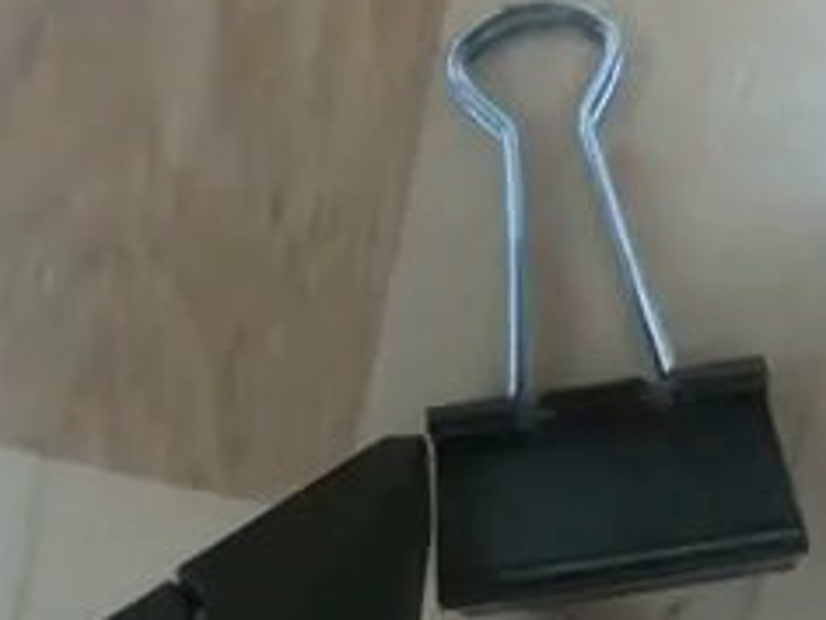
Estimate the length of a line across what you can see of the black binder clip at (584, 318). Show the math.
Actual span: about 5.6 cm
Opposite edges: (537, 1), (625, 590)
Span in pixels = sqrt((625 - 537)^2 + (590 - 1)^2) = 596 px
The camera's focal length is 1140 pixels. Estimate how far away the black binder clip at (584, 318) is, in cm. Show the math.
Distance = focal length * actual span / span in pixels = 1140 * 5.6 / 596 = 10.7 cm
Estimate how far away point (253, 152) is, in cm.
10.8
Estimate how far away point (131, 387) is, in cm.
11.3
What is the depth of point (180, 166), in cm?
10.9
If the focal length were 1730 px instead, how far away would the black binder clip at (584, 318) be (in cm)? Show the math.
Distance = focal length * actual span / span in pixels = 1730 * 5.6 / 596 = 16.3 cm
